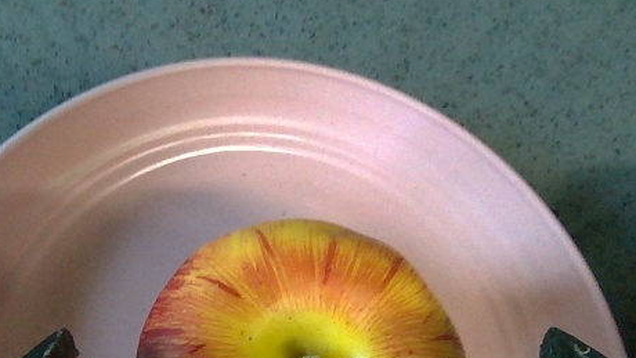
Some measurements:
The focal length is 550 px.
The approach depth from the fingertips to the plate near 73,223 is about 6.6 centimetres.
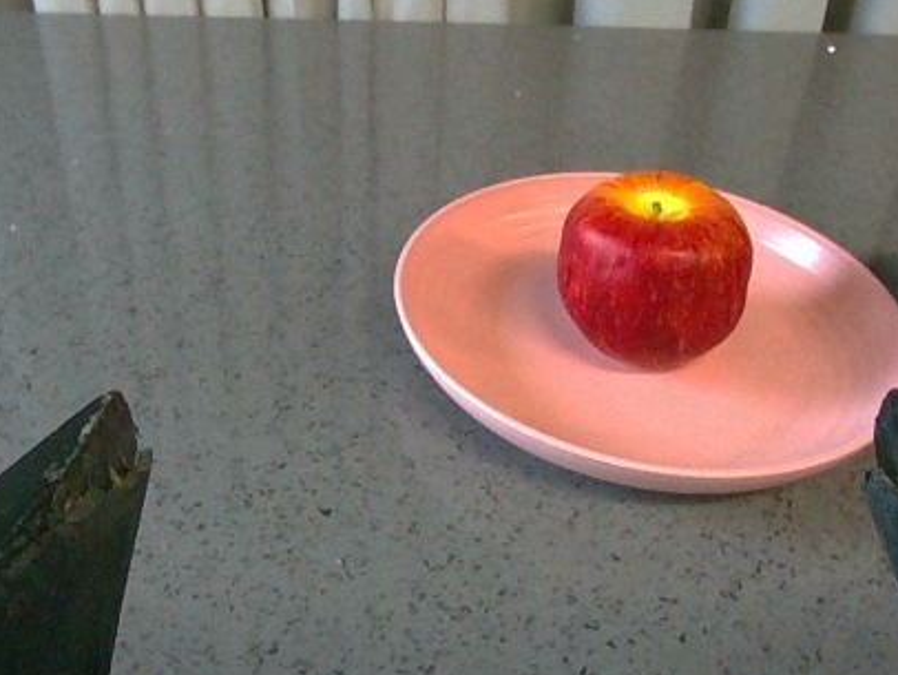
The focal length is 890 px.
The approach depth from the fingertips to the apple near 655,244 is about 18.0 centimetres.
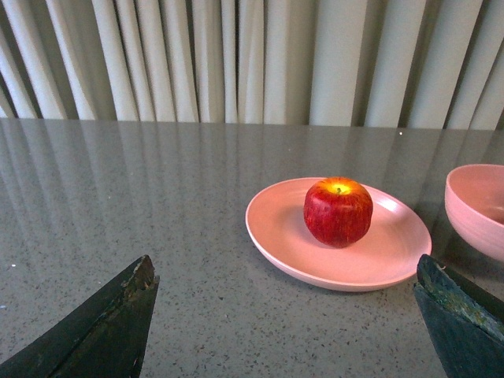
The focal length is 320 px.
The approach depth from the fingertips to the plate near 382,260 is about 16.4 centimetres.
